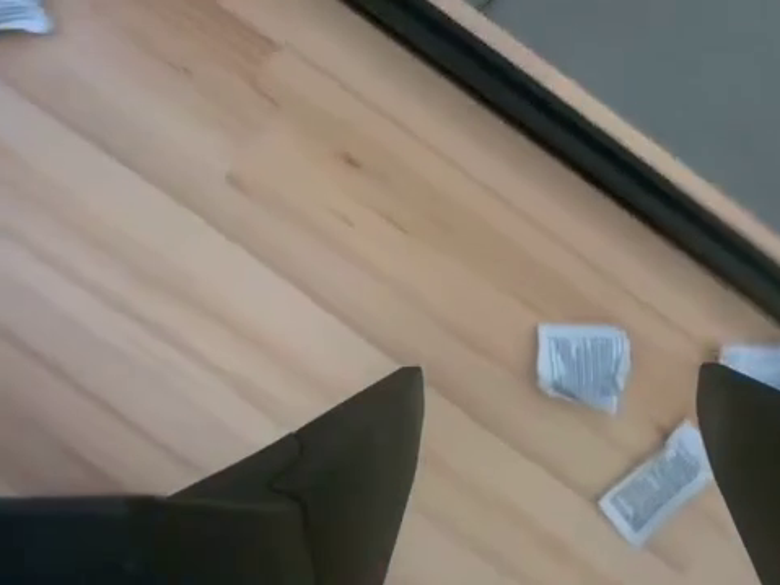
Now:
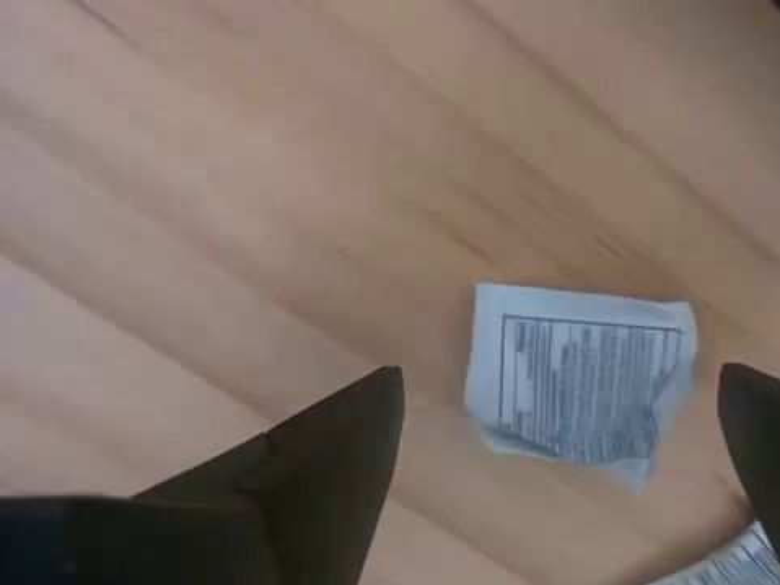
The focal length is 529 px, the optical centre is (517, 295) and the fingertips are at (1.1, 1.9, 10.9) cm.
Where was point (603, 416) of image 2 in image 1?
[595, 377]
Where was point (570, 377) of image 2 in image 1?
[580, 361]
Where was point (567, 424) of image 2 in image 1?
[580, 381]
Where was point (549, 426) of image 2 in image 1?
[573, 382]
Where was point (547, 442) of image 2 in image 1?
[573, 390]
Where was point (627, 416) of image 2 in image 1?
[605, 377]
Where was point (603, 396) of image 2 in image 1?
[594, 368]
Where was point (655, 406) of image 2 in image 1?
[616, 372]
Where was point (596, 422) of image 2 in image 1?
[593, 380]
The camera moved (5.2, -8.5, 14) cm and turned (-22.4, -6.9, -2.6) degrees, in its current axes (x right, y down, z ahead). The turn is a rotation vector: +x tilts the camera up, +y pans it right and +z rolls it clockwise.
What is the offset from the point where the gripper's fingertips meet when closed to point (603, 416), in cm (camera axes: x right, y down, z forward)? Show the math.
In image 1: (595, 377)
Lens distortion: small
With the camera's turn undone = (595, 377) rotated by (22.4, 6.9, 2.6) degrees = (665, 172)
Parallax in y = 172 - 416 = -244 px
Pixels from centre = 172 - 295 = -123 px
Depth = (focal length * move down - pixels from centre * move ahead) / parallax = (529 * (-8.5) - (-123) * 14) / (-244) = (-4496.5 - (-1722)) / (-244) = -2774.5 / (-244) = 11.4 cm
Right of the camera = (x - centre x) * depth / focal length = (603 - 517) * 11.4 / 529 = 1.9 cm
Down from the camera = (y - centre y) * depth / focal length = (416 - 295) * 11.4 / 529 = 2.6 cm
From the fingertips = (right, down, depth) - fingertips = (1.9, 2.6, 11.4) - (1.1, 1.9, 10.9) = (0.8, 0.7, 0.5) cm
If I closed now, would that point be between the fingertips? yes
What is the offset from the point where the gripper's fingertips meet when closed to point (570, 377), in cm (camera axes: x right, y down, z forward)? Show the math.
In image 1: (580, 361)
Lens distortion: small
With the camera's turn undone = (580, 361) rotated by (22.4, 6.9, 2.6) degrees = (651, 154)
Parallax in y = 154 - 377 = -223 px
Pixels from centre = 154 - 295 = -141 px
Depth = (focal length * move down - pixels from centre * move ahead) / parallax = (529 * (-8.5) - (-141) * 14) / (-223) = (-4496.5 - (-1974)) / (-223) = -2522.5 / (-223) = 11.3 cm
Right of the camera = (x - centre x) * depth / focal length = (570 - 517) * 11.3 / 529 = 1.1 cm
Down from the camera = (y - centre y) * depth / focal length = (377 - 295) * 11.3 / 529 = 1.8 cm
From the fingertips = (right, down, depth) - fingertips = (1.1, 1.8, 11.3) - (1.1, 1.9, 10.9) = (0.0, -0.1, 0.4) cm
If I closed now, would that point be between the fingertips? yes
